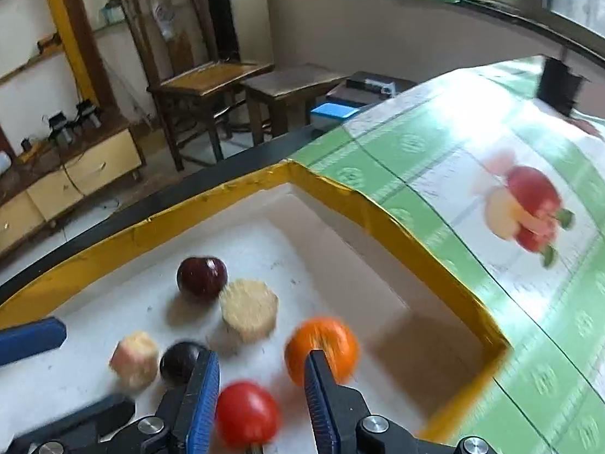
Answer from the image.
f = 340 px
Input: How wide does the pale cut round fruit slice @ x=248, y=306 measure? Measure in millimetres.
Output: 35 mm
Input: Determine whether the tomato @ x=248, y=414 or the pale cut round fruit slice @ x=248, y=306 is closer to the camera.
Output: the tomato
